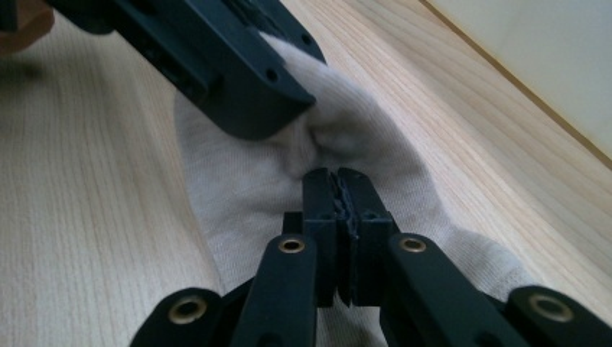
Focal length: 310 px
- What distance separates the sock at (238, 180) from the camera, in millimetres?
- 94 millimetres from the camera.
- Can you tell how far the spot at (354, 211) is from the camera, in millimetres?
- Close to 74 millimetres.
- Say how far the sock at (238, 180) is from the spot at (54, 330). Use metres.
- About 0.07 metres apart.
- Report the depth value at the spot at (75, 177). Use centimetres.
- Roughly 12 centimetres from the viewpoint.
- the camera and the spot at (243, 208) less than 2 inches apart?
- No
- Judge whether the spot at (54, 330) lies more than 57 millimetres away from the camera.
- Yes
